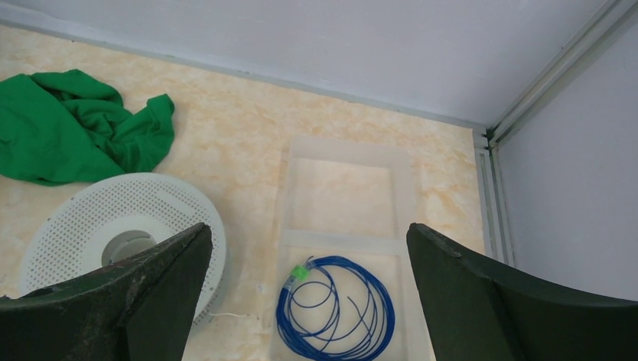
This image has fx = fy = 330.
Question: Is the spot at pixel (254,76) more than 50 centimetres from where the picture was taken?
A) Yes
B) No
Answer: A

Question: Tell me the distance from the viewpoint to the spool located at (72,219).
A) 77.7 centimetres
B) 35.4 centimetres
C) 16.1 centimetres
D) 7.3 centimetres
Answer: B

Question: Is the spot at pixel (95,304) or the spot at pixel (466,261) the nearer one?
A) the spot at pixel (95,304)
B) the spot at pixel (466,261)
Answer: A

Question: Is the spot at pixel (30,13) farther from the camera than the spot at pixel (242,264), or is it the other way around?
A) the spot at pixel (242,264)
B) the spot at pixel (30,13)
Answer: B

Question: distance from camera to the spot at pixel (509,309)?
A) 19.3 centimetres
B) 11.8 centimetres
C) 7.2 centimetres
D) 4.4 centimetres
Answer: C

